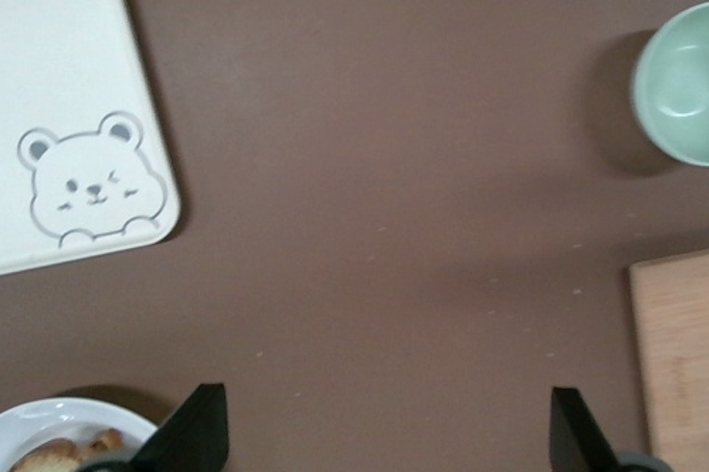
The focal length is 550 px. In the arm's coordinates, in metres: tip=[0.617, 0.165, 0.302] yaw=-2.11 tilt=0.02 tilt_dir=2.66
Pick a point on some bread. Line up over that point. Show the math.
Bread: pixel (53, 461)
Where the gripper would land: (413, 223)
Gap right in the image ≈ -0.297 m
Gap up in the image ≈ -0.183 m
Image right, in the arm's axes = (cos(yaw), sin(yaw)) = (cos(-2.11), sin(-2.11)) = (-0.513, -0.858)
Image up, in the arm's axes = (-sin(yaw), cos(yaw)) = (0.858, -0.513)
Move = gap right × image right + gap up × image up = -0.297 × (-0.513, -0.858) + (-0.183) × (0.858, -0.513) = (-0.005, 0.349) m
Goal = tip + move = (0.617, 0.165) + (-0.005, 0.349) = (0.612, 0.514) m
Length of the move = √((-0.005)² + 0.349²) = 0.349 m
Lined up already (within 0.02 m)? 0.349 ≥ 0.02, so no
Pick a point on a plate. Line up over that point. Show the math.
Plate: pixel (78, 418)
Where the gripper would land: (413, 223)
Gap right in the image ≈ -0.291 m
Gap up in the image ≈ -0.162 m
Image right, in the arm's axes = (cos(yaw), sin(yaw)) = (cos(-2.11), sin(-2.11)) = (-0.513, -0.858)
Image up, in the arm's axes = (-sin(yaw), cos(yaw)) = (0.858, -0.513)
Move = gap right × image right + gap up × image up = -0.291 × (-0.513, -0.858) + (-0.162) × (0.858, -0.513) = (0.010, 0.333) m
Goal = tip + move = (0.617, 0.165) + (0.010, 0.333) = (0.627, 0.498) m
Length of the move = √(0.010² + 0.333²) = 0.333 m
Lined up already (within 0.02 m)? 0.333 ≥ 0.02, so no
